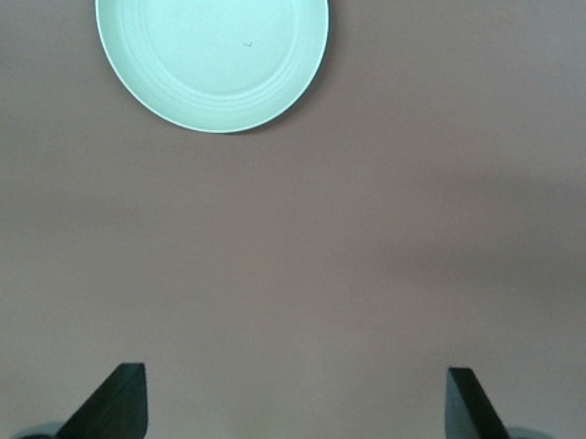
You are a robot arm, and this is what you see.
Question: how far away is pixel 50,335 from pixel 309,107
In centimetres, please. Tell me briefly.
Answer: About 41.8 centimeters.

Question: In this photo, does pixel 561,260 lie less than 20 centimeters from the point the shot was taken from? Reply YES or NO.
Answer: NO

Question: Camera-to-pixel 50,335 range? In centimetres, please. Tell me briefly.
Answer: Looks like 64.5 centimeters.

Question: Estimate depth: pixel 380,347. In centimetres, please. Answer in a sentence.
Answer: Pixel 380,347 sits about 61.5 centimeters away.

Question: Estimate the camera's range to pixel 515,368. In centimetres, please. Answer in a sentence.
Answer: Pixel 515,368 sits about 61.0 centimeters away.

